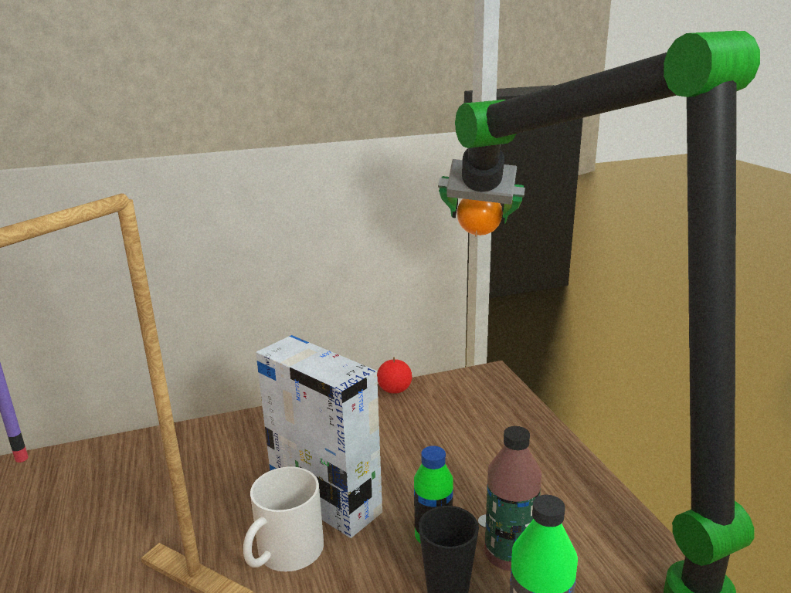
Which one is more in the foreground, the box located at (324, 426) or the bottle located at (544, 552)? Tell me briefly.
Looks like the bottle.

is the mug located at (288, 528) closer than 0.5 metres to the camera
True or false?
False

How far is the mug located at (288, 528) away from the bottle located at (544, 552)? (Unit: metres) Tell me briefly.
I get 0.321 metres.

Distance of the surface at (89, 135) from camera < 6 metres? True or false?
True

